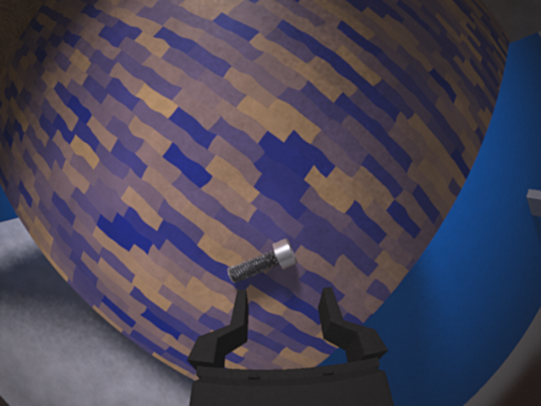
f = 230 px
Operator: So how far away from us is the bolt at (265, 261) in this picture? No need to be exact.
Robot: Approximately 8 inches
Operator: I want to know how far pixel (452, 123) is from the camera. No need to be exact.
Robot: Approximately 8 inches
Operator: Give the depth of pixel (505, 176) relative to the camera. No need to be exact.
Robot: Approximately 43 inches
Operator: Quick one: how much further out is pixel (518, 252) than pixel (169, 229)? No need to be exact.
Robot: Approximately 39 inches
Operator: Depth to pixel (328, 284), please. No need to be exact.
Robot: Approximately 9 inches
